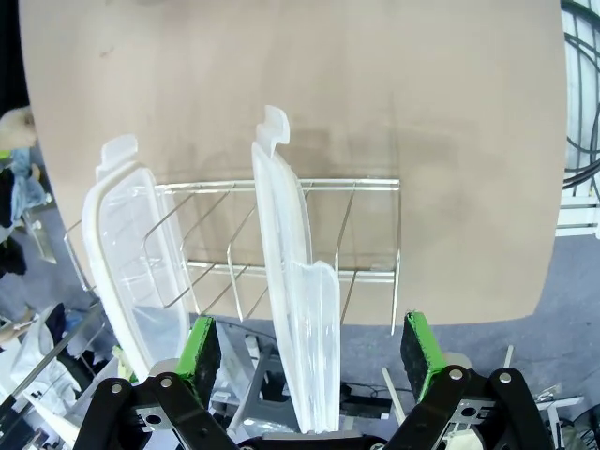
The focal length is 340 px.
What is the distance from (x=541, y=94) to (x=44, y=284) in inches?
117.77

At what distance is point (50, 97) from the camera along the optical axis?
0.32 metres

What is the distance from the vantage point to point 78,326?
4.852ft

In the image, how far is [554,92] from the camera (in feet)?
0.66

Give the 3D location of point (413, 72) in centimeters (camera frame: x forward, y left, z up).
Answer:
(23.0, -8.6, 11.7)

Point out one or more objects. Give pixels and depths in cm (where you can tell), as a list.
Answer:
- upright lid (292, 282): 14.7 cm
- wire rack (347, 183)

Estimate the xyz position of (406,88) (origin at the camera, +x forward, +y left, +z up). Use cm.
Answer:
(23.8, -8.1, 10.6)

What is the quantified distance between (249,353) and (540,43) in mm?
1906

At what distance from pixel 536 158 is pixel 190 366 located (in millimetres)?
285

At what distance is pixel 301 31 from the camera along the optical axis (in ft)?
0.78

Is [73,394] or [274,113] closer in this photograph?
[274,113]

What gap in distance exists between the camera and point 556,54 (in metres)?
0.19

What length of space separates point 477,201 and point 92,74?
0.41 meters

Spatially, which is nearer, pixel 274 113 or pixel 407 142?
pixel 274 113

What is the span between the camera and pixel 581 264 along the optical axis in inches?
41.74

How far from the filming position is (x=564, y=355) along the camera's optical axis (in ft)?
4.15

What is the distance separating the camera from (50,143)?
0.35 meters

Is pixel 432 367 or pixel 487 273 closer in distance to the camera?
pixel 432 367
